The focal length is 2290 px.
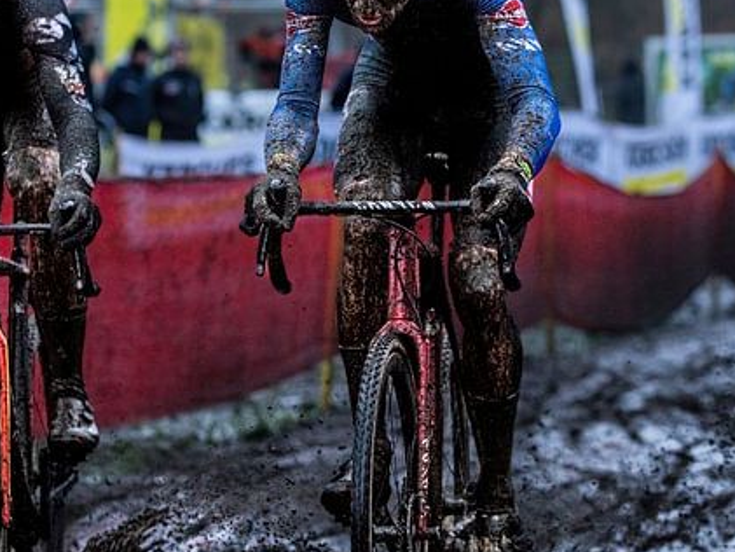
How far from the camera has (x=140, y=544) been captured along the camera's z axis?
730 cm

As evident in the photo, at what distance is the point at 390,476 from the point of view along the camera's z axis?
575 cm

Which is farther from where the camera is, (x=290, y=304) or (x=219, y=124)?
(x=219, y=124)

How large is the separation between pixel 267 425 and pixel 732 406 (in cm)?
272

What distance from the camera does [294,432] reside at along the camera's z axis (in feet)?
36.2

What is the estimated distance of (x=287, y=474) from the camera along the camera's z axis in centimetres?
945

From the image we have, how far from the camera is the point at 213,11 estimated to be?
27.0 m

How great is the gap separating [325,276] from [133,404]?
2.20m

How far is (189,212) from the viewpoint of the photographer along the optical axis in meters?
11.4

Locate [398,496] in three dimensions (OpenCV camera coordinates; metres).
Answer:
(0.08, 0.56, 5.80)

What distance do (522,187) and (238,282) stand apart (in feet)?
20.7

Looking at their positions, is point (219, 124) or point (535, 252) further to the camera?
point (219, 124)

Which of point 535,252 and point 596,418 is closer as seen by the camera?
point 596,418

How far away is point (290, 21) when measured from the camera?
6.20 m

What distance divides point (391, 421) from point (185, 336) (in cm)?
569

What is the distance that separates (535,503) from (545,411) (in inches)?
115

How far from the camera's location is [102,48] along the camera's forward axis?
26775mm

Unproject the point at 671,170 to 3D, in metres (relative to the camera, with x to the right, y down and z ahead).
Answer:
(2.92, -1.01, 22.19)

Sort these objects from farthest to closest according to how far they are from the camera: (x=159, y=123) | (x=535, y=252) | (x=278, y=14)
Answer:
(x=278, y=14) > (x=159, y=123) > (x=535, y=252)

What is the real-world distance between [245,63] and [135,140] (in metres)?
10.3

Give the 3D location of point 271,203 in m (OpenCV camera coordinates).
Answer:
(-0.24, -0.18, 5.64)

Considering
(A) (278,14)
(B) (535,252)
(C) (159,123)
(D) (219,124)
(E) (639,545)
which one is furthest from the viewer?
(A) (278,14)

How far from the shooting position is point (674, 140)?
22.1 meters
